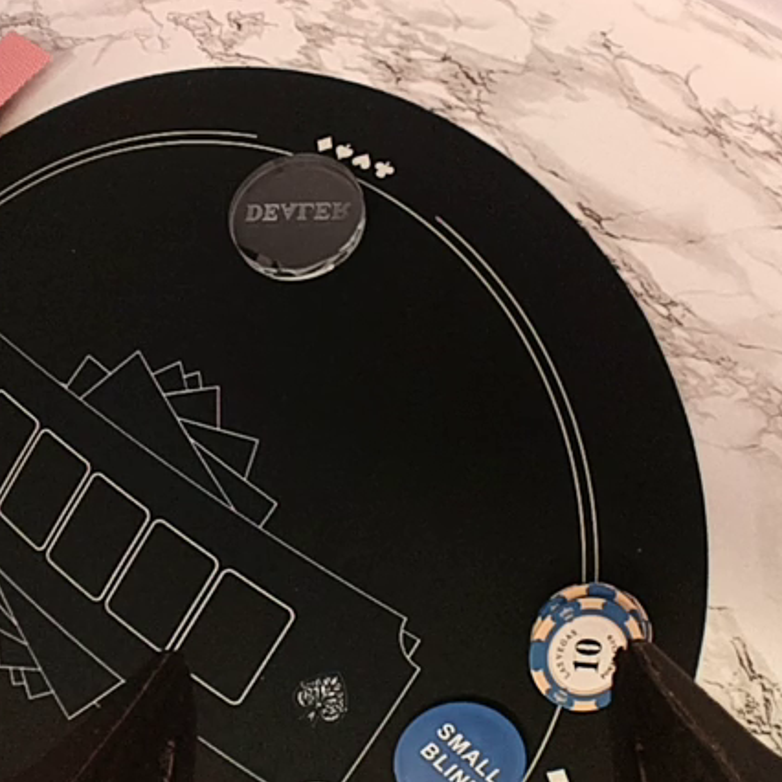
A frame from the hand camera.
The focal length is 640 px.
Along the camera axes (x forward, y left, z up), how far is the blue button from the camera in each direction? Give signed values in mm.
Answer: (200, -22, -144)
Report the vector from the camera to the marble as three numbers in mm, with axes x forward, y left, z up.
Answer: (270, -182, 82)
